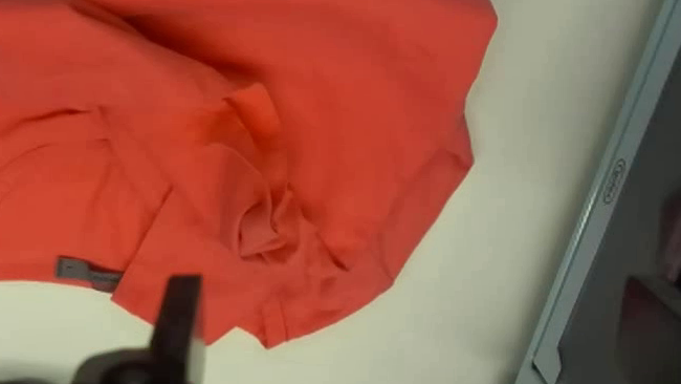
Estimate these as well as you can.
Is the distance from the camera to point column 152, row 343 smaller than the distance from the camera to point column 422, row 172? Yes
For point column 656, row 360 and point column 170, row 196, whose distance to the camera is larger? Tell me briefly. Point column 170, row 196.
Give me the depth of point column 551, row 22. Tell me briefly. It's about 0.454 m away.
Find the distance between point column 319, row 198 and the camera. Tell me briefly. 0.449 m, roughly.
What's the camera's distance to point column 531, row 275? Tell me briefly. That's 0.509 m.
